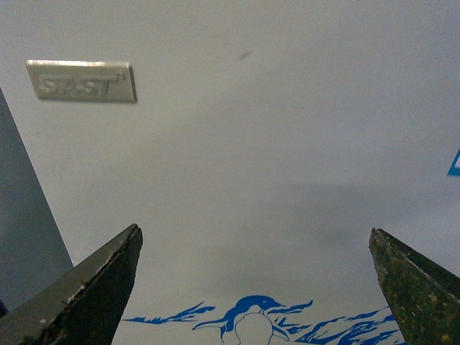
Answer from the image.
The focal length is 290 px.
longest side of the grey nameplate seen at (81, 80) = 7.2cm
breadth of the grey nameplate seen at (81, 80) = 2.6cm
